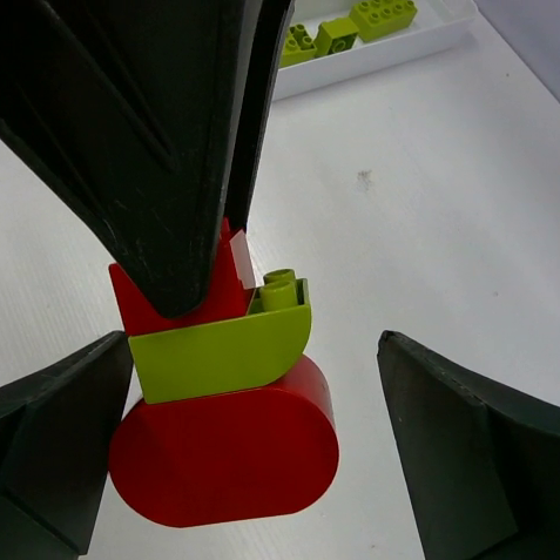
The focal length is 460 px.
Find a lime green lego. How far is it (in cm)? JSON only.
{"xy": [229, 355], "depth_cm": 11.4}
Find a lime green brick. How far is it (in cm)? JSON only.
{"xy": [336, 36], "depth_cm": 40.0}
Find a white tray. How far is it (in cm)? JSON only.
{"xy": [427, 36], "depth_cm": 43.4}
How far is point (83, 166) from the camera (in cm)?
9.5
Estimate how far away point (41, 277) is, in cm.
30.6
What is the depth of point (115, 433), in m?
0.12
